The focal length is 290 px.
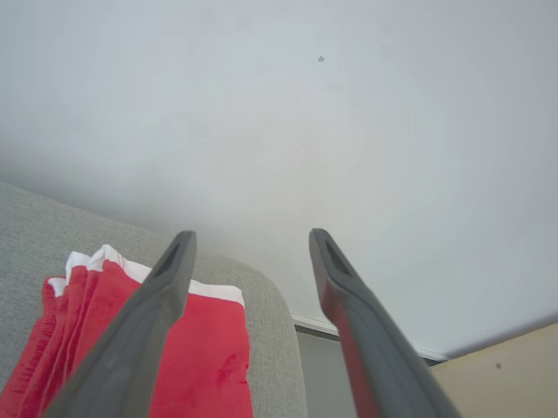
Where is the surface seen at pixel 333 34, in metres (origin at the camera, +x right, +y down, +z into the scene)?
(0.053, -0.172, 0.292)

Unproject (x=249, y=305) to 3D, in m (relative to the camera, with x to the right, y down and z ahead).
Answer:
(-0.032, 0.106, 0.303)

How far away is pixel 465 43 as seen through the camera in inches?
12.23

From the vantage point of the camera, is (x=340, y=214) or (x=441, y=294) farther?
(x=441, y=294)

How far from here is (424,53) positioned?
313 millimetres

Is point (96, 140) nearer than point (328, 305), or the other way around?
point (328, 305)

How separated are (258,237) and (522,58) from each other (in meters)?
0.388

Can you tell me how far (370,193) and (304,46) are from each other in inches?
8.40

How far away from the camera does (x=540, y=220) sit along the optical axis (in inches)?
19.00

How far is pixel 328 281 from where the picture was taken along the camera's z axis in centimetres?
8.6

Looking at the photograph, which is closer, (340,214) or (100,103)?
(100,103)

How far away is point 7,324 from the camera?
0.167 meters

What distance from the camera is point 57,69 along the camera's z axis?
0.283 m

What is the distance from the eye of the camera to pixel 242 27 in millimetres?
280

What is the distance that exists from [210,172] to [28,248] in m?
0.211

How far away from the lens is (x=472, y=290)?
61.4cm

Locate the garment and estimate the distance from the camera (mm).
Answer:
(204, 360), 191 mm

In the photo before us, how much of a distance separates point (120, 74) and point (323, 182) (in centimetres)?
26.9
